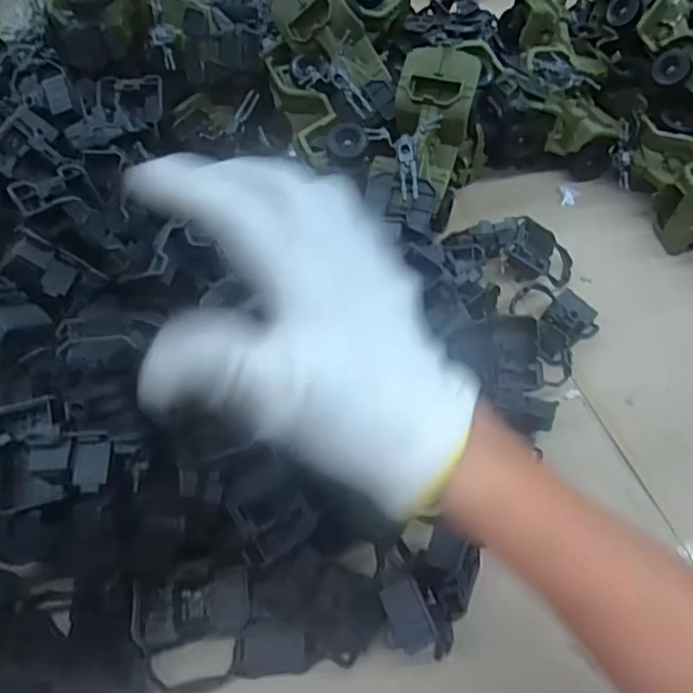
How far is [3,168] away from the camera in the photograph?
18.12 inches

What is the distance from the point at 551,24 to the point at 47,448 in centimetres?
77.3

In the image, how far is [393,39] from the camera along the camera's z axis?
742mm

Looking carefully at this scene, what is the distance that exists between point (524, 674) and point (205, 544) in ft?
0.716

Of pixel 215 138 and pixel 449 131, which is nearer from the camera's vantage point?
pixel 449 131

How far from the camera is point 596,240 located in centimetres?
61.4

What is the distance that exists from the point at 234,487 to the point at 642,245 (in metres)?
0.508

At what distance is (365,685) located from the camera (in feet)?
1.176

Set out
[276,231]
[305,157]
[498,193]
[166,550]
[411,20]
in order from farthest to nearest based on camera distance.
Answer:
[411,20] → [498,193] → [305,157] → [166,550] → [276,231]

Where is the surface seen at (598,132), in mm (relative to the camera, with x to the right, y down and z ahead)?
(289, -246, 627)

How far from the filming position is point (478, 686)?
0.366 metres

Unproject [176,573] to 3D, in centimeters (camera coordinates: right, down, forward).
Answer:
(-10.5, 14.0, 36.9)

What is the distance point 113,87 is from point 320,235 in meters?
0.485

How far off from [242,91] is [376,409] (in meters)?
0.523

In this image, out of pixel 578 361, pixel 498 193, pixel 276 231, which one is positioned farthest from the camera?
pixel 498 193

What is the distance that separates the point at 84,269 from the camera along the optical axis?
0.449 m

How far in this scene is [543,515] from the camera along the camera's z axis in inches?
9.58

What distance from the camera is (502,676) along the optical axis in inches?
14.49

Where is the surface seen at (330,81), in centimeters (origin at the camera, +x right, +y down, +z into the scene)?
(-1.7, -27.8, 58.4)

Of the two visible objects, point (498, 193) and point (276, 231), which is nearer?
point (276, 231)

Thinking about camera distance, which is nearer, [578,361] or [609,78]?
[578,361]

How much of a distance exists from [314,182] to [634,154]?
1.788ft

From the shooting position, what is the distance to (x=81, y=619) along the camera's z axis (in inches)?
13.88
